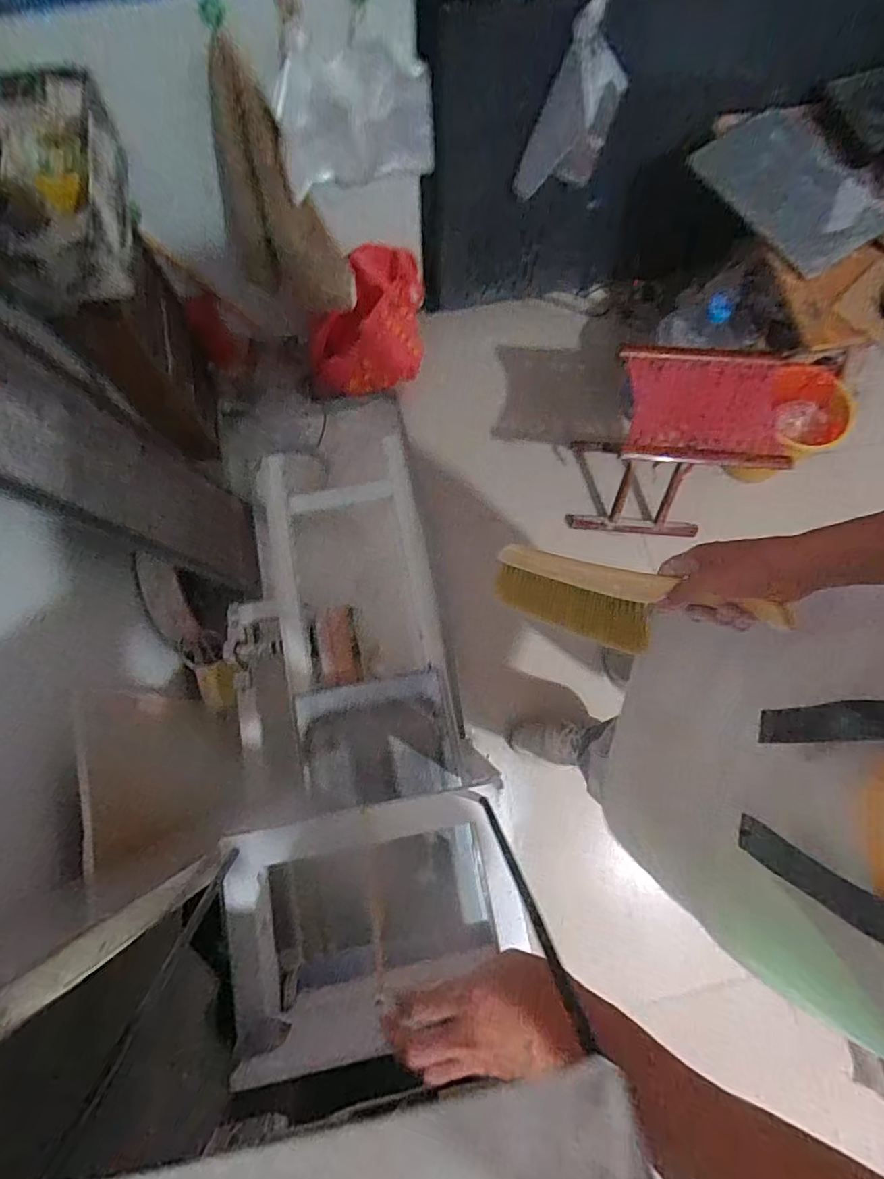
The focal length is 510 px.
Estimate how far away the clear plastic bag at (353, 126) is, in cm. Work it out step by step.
Opposite edges: (299, 31), (299, 201)
Real span ≈ 30.4 cm
Span in pixels = 201 - 31 = 170 px
Depth = focal length · real span / span in pixels = 510 · 30.4 / 170 = 91.2 cm
